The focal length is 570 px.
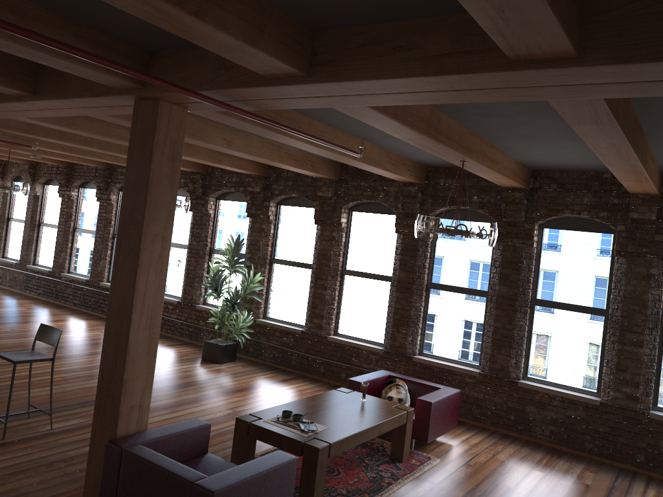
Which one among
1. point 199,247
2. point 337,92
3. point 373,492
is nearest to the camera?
point 337,92

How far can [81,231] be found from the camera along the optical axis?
12965 mm

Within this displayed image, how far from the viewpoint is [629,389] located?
6.59m

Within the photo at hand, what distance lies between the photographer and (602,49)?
2.46 meters

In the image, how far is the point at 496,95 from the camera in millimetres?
3106

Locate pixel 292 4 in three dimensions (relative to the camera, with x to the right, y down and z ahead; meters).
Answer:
(-0.20, -1.13, 2.99)

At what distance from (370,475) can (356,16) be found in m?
4.24

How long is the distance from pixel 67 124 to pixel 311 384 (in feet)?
16.1

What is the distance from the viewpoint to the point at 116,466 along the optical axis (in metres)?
3.97

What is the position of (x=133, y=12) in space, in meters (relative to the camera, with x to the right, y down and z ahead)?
(-0.90, -0.96, 2.62)

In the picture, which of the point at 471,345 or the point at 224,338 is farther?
the point at 224,338

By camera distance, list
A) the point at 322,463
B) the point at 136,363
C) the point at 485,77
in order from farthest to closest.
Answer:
the point at 322,463 > the point at 136,363 > the point at 485,77

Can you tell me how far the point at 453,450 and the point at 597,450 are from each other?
1.76 meters

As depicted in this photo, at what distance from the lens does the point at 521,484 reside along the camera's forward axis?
5707 mm

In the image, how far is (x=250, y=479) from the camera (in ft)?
12.3

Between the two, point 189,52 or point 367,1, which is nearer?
point 367,1

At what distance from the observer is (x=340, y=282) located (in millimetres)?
9058

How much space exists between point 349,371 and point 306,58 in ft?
20.5

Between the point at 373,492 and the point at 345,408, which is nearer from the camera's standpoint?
the point at 373,492

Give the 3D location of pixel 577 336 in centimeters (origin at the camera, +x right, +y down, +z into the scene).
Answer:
(304, 142, 710)

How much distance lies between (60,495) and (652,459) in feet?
19.8

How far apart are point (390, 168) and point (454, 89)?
4.21 m

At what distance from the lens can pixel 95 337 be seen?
9.99 meters
